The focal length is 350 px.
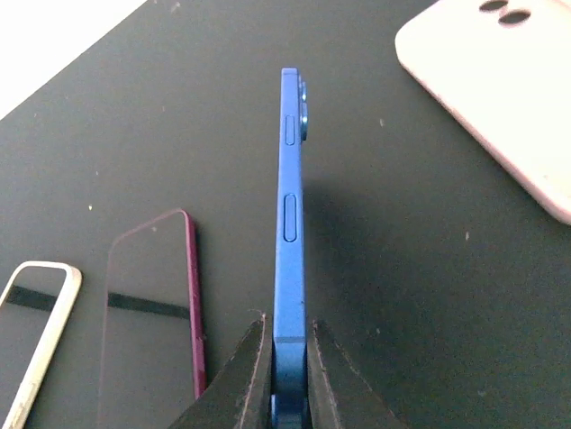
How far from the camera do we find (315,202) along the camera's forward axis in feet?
0.664

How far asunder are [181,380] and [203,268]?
0.212 ft

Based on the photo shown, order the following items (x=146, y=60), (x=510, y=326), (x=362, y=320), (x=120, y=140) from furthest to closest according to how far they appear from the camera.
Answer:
(x=146, y=60), (x=120, y=140), (x=362, y=320), (x=510, y=326)

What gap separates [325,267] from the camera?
0.183 meters

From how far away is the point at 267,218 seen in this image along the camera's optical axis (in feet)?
0.698

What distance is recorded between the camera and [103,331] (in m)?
0.236

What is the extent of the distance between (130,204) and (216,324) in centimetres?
13.9

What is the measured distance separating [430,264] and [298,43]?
197 mm

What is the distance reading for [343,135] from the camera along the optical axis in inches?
8.39

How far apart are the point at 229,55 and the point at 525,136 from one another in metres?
0.240

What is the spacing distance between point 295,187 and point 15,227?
36.8cm

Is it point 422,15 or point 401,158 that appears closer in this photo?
point 401,158

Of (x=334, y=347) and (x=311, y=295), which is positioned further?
(x=311, y=295)

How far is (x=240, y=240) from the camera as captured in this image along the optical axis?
215mm

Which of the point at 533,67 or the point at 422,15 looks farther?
the point at 422,15

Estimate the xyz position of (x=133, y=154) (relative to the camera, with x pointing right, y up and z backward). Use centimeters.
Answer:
(-13.3, 5.3, -31.0)

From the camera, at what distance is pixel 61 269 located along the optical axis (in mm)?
268

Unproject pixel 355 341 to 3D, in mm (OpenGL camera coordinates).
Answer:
(32, -58, -160)

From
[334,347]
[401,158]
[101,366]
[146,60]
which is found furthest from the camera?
[146,60]

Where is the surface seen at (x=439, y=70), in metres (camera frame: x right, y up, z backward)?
(0.088, 0.082, -0.199)

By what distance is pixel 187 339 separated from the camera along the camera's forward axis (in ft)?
0.633

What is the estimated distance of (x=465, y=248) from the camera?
0.156m

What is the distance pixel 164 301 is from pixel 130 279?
0.123 feet
